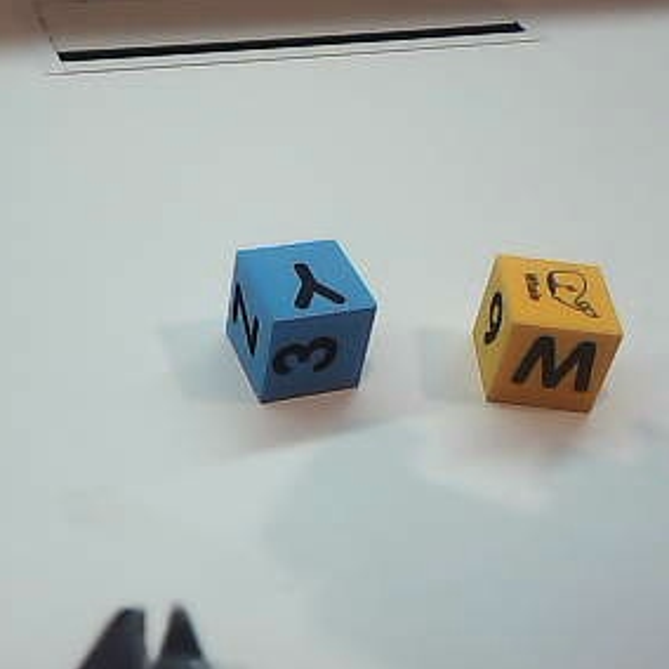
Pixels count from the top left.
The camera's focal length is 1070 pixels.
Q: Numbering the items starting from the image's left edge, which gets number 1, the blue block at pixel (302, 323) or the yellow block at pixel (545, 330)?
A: the blue block
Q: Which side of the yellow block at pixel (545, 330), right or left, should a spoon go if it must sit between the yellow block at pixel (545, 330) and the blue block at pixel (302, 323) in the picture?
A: left
